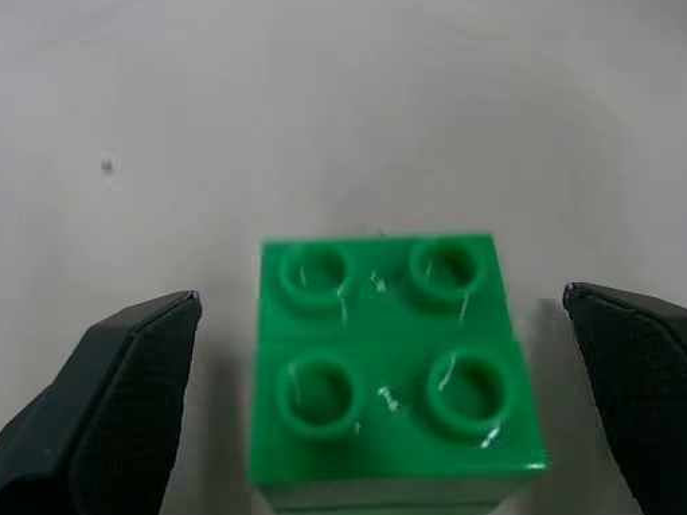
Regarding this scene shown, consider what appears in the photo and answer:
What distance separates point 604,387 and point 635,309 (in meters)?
0.01

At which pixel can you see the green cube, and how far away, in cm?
[385, 363], 7.1 cm

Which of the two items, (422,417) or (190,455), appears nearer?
(422,417)

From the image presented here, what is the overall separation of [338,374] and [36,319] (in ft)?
0.24

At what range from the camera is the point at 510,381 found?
6.6cm

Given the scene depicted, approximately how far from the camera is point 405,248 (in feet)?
0.26

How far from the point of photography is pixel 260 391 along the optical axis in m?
0.07

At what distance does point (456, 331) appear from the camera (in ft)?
0.24

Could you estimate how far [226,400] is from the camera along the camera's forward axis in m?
0.10

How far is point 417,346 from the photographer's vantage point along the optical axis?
0.236ft

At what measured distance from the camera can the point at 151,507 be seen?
2.80 inches

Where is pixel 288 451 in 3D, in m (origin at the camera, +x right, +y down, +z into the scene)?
(-0.007, 0.024, 0.063)

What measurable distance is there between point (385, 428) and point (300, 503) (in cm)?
1.8

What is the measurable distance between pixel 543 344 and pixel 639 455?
0.097 ft

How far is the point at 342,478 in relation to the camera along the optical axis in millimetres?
62

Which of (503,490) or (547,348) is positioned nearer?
(503,490)

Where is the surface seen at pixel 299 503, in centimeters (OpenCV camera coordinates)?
(-0.6, 3.4, 7.2)
